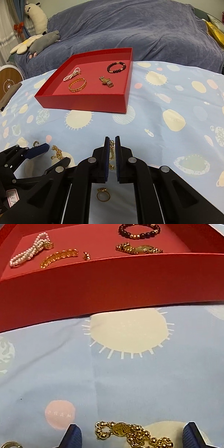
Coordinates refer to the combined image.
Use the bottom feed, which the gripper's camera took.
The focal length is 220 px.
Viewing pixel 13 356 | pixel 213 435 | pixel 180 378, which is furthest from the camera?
pixel 13 356

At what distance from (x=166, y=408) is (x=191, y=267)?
0.11m

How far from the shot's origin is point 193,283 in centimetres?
17.2

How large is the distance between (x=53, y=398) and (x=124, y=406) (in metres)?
0.04

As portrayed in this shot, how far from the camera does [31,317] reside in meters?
0.18

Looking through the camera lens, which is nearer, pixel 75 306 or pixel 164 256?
pixel 164 256

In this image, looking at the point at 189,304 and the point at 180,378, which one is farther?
the point at 189,304

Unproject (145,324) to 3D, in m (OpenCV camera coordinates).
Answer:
(0.026, -0.009, 0.176)

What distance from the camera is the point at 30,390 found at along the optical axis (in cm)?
14.0

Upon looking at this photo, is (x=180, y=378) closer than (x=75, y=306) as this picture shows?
Yes

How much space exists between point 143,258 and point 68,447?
0.13 m

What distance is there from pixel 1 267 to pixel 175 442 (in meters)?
0.27

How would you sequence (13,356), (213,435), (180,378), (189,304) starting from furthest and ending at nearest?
(189,304)
(13,356)
(180,378)
(213,435)

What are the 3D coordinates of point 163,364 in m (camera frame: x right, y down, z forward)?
(0.034, 0.019, 0.149)

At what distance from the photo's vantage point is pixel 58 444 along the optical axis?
11.5 centimetres

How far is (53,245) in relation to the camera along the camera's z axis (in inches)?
11.25

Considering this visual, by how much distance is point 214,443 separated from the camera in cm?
10.9

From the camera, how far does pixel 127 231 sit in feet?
1.01

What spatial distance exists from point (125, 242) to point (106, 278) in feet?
0.48

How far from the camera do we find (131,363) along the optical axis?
15.1cm

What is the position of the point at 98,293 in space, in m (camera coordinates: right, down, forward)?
(-0.010, -0.033, 0.171)

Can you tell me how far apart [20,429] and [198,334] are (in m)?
0.14

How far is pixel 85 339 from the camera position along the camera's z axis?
16.7 cm
